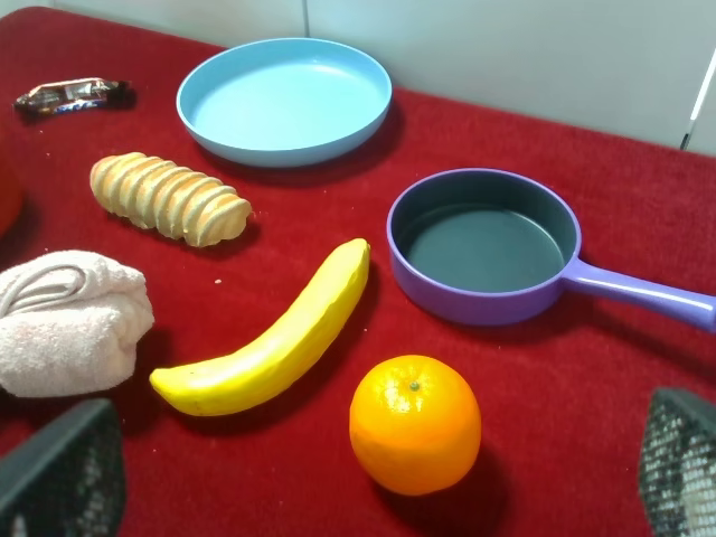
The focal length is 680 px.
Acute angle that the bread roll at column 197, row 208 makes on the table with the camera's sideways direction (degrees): 28°
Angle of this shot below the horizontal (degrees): 46°
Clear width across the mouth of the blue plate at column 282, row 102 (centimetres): 20 centimeters
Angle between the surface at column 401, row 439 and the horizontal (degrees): 45°
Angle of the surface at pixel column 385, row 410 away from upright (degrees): 63°
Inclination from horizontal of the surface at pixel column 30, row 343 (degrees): 37°
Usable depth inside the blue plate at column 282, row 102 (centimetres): 3 centimeters
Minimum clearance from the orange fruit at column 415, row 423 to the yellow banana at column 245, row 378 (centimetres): 6 centimeters
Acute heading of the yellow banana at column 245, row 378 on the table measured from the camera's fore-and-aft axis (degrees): 49°
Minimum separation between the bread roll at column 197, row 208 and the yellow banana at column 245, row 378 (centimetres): 9 centimeters
